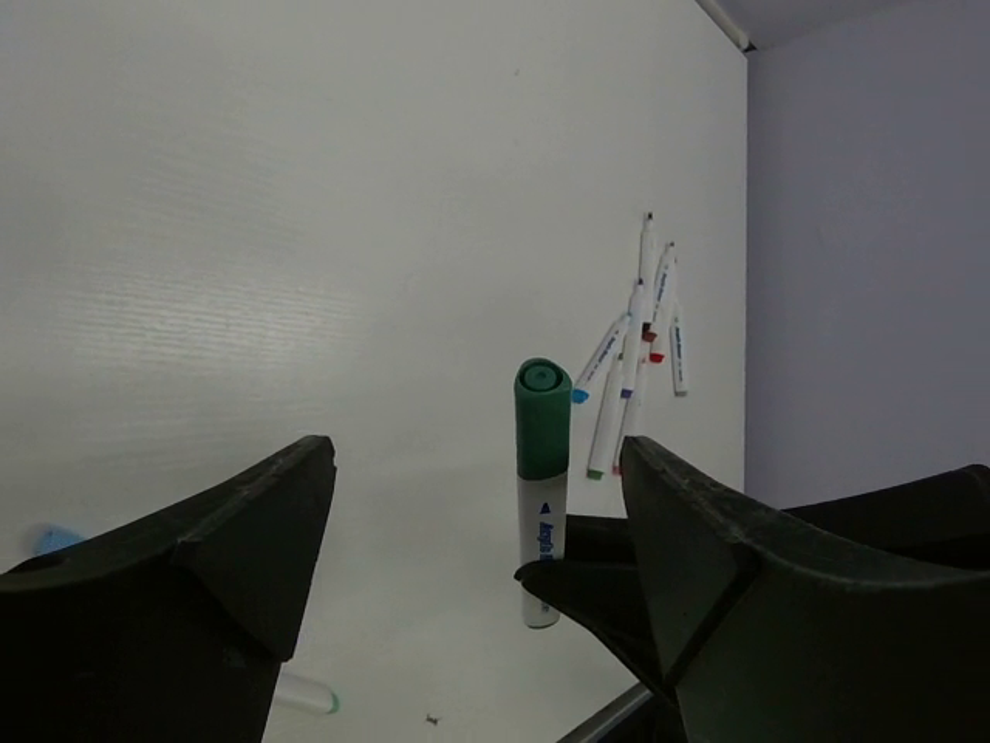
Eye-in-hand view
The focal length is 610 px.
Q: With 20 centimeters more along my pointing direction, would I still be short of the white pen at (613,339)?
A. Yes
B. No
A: A
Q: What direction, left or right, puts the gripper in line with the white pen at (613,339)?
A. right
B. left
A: A
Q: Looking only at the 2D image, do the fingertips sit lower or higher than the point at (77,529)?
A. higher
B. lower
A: A
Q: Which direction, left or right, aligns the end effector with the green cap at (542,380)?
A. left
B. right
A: B
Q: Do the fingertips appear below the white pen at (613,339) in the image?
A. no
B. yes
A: B
